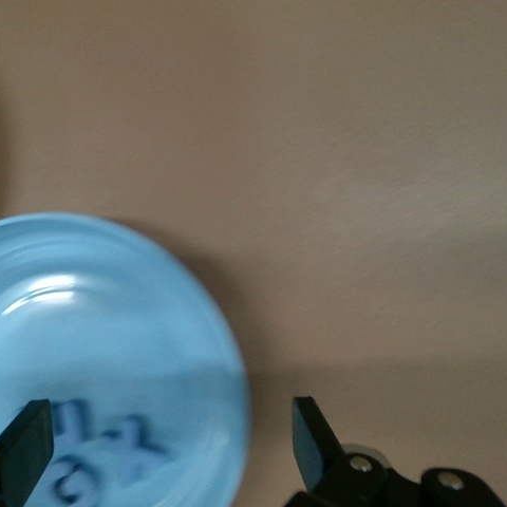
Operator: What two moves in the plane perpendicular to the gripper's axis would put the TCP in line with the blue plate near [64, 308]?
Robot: Left 6.3 cm, up 2.3 cm
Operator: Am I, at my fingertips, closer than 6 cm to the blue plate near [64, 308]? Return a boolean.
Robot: False
